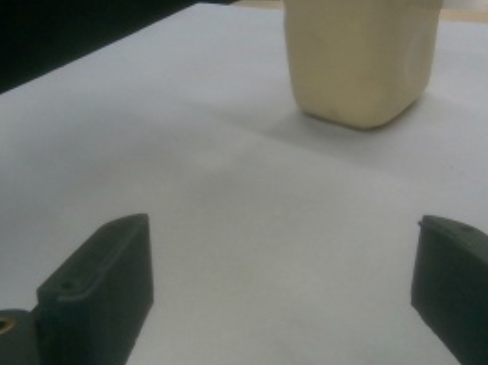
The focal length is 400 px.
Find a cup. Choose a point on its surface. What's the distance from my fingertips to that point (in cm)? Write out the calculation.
Where the fingertips would meet: pixel (277, 234), depth ≈ 11.2 cm
Cup: pixel (360, 55), depth ≈ 24.0 cm
Forward = object depth − fingertip depth = 24.0 − 11.2 = 12.8 cm
Right of the fingertips ≈ 6.1 cm
Down from the fingertips ≈ -10.1 cm
Straight-line distance = √(forward² + right² + down²) = √(12.8² + 6.1² + (-10.1)²) = 17.4 cm
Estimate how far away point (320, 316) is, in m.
0.178
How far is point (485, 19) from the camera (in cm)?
44.0
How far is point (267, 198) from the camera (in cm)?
24.6
